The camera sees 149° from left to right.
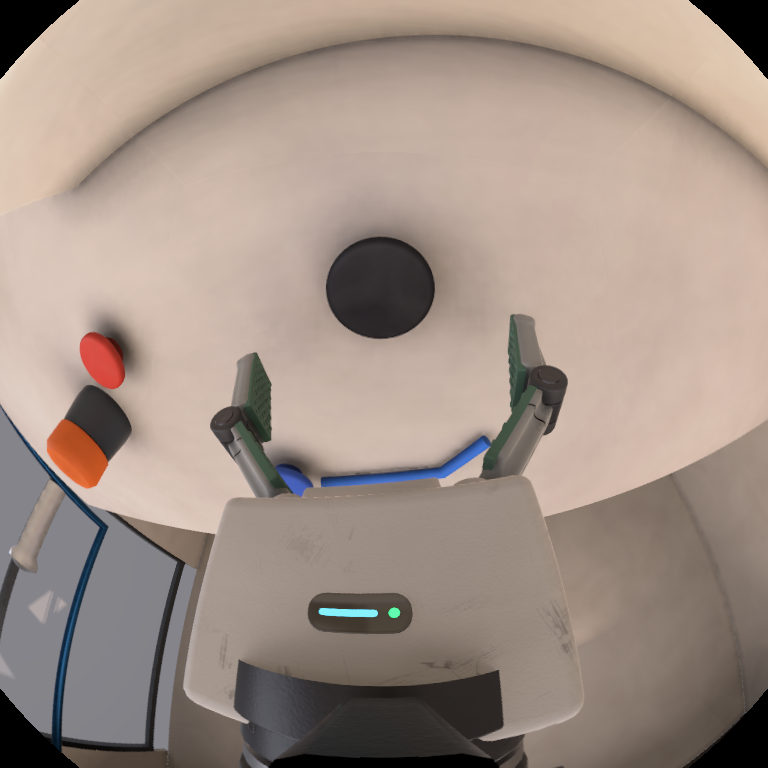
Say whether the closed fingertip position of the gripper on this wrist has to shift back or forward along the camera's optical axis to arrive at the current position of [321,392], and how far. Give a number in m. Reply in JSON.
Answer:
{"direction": "forward", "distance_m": 0.060}

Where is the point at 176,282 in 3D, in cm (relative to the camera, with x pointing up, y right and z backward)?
(6.9, -14.0, -15.7)

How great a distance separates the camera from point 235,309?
0.17m

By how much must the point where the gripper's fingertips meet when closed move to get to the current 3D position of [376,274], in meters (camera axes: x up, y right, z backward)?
(0.034, -0.003, 0.021)

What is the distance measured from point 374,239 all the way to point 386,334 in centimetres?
5.1

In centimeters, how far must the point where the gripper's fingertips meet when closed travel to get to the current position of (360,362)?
4.6

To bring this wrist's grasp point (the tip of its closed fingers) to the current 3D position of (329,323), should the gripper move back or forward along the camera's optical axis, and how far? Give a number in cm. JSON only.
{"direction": "forward", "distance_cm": 2.5}

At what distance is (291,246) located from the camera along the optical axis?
150 mm

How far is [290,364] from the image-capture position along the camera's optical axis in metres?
0.20

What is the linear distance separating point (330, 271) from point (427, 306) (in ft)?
0.17

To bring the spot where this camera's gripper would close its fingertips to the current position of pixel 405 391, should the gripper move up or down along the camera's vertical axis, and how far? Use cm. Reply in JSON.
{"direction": "down", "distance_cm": 2.4}

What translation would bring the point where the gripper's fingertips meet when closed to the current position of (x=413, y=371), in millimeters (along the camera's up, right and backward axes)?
(-10, 22, -48)

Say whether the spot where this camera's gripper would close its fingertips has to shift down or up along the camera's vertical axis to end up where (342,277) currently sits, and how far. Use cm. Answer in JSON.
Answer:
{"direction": "up", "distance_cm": 3.3}

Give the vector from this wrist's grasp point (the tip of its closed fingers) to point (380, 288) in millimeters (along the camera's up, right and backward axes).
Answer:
(29, -1, 17)

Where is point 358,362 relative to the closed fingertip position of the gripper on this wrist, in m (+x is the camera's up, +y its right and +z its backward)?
(-0.004, -0.016, -0.044)

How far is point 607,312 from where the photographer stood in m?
0.17

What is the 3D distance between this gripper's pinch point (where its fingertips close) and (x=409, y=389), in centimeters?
6.6

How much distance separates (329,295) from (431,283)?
2.03 inches

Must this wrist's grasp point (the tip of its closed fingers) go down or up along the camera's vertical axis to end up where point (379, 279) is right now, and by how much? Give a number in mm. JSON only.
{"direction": "up", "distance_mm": 32}

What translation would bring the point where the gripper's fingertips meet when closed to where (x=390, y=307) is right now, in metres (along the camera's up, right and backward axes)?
(0.020, 0.004, 0.010)
